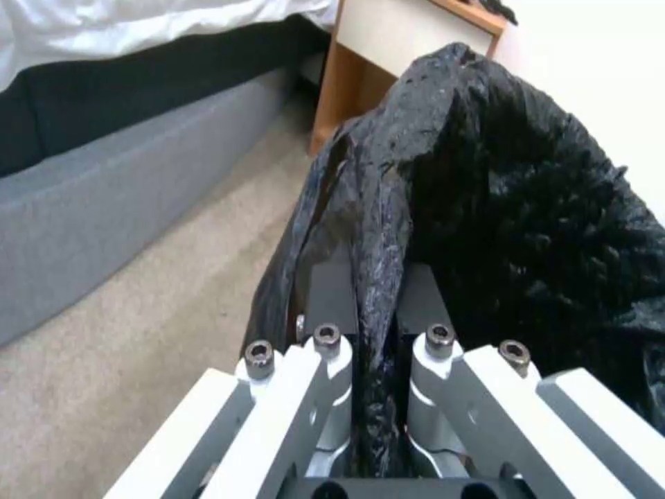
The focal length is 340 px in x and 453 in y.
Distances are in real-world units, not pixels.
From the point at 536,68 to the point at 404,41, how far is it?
1.519 ft

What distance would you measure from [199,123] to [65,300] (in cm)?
33.6

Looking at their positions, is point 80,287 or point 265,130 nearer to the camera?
point 80,287

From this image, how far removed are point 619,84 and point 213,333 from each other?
1.154 m

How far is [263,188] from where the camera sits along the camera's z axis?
901mm

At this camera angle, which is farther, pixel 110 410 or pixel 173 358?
pixel 173 358

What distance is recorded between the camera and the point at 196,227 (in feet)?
2.454

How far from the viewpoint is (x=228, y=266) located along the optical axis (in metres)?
0.710

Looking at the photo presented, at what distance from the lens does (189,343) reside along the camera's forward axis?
581 mm

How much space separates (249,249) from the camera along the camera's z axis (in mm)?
757

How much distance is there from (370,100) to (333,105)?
23.6 cm

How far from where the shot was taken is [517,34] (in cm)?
99.6

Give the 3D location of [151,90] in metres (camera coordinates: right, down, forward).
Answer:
(-0.303, -0.201, 0.559)

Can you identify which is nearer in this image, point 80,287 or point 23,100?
point 23,100

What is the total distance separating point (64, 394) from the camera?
0.480m

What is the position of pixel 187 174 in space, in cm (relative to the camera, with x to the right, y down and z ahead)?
(-30.8, -12.2, 71.0)

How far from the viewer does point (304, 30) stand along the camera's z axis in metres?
0.899
